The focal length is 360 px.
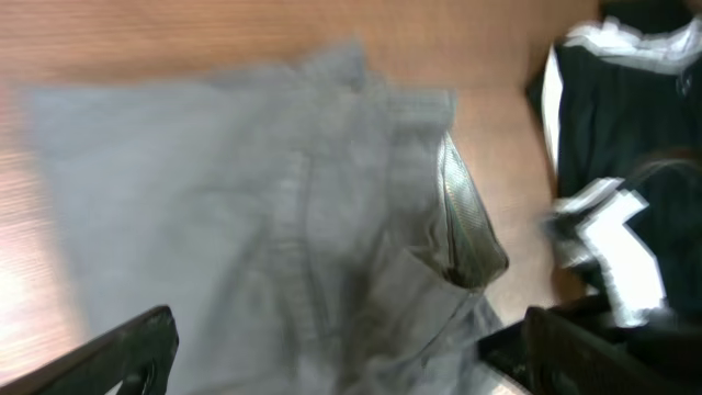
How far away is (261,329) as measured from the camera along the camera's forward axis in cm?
24.4

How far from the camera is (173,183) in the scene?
0.761 feet

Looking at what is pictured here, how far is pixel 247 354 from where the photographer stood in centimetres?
23.9

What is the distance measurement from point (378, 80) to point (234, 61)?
0.381 ft

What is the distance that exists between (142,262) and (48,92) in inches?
4.54

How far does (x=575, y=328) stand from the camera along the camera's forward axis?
78mm

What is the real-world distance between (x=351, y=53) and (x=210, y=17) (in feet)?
0.357

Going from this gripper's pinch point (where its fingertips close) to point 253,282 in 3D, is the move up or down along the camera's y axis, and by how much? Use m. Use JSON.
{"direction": "down", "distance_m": 0.024}

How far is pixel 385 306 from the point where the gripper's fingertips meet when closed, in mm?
193

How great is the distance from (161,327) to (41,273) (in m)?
0.173

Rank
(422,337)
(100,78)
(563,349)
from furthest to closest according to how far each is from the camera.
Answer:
(422,337), (100,78), (563,349)

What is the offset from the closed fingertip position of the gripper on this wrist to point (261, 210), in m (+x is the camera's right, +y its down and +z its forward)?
(-0.063, -0.026, 0.157)

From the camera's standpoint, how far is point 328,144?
0.906 ft

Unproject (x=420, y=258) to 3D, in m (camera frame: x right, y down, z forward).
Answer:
(0.057, 0.049, 0.295)

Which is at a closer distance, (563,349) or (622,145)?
(563,349)

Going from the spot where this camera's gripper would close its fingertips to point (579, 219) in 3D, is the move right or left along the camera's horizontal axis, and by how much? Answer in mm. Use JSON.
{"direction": "right", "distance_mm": 136}

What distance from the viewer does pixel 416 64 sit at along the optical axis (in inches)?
12.42

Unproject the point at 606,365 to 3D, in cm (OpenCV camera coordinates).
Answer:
(4.7, 3.1, 6.5)

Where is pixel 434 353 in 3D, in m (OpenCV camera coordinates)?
(0.067, 0.126, 0.288)

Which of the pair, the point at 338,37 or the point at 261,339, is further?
the point at 338,37

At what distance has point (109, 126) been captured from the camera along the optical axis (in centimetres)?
22.1

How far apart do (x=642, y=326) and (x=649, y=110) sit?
348 millimetres

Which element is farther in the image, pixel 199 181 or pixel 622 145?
pixel 622 145

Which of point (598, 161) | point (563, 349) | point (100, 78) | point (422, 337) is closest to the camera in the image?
point (563, 349)

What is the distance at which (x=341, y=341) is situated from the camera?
265mm

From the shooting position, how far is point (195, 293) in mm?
231

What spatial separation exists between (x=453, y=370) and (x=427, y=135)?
0.655 ft
